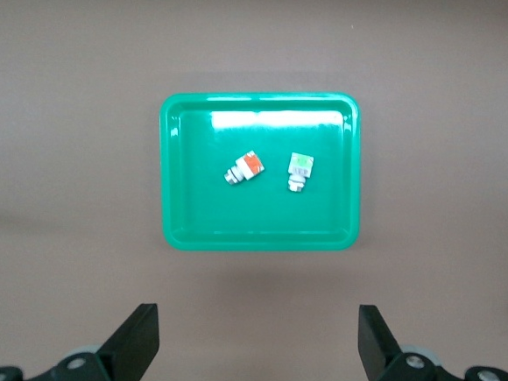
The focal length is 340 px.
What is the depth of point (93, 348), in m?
0.611
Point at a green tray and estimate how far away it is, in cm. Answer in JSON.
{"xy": [209, 130], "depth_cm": 58.7}
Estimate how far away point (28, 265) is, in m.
0.607
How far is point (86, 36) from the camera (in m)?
0.579
